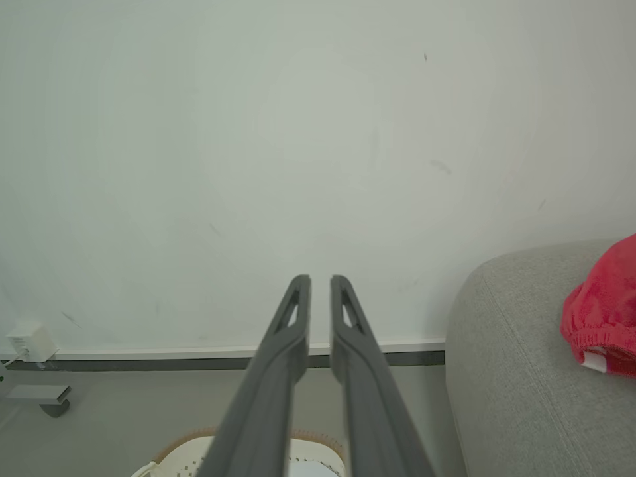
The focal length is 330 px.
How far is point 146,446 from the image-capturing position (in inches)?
24.89

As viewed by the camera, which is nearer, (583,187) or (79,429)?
(583,187)

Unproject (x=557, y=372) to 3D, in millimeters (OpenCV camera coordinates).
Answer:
(204, 114, 260)

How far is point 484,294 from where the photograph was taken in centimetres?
40.2

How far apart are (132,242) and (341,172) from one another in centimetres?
47.0

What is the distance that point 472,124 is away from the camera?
0.51 m

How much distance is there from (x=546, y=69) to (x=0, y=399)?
1.30m

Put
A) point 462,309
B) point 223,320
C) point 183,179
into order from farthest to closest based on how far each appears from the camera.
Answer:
point 223,320 > point 183,179 > point 462,309

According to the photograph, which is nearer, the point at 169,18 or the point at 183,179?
the point at 169,18

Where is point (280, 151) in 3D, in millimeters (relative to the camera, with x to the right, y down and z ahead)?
(-69, -149, 567)

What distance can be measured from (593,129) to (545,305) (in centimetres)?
33.9

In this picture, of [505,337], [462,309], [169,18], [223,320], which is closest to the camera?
[505,337]

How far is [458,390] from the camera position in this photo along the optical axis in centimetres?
41.8

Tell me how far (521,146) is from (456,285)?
0.27m

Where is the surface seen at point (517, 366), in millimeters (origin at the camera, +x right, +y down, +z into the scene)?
(190, 122, 294)

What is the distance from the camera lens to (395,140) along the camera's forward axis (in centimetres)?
53.4

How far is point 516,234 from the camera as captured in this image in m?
0.57

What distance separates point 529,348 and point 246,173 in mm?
499

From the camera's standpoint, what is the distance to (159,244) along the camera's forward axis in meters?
0.68

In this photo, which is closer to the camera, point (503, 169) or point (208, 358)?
point (503, 169)

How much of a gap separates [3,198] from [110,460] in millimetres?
607

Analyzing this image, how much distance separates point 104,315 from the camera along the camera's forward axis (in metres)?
0.79

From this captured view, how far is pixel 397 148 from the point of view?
1.766ft
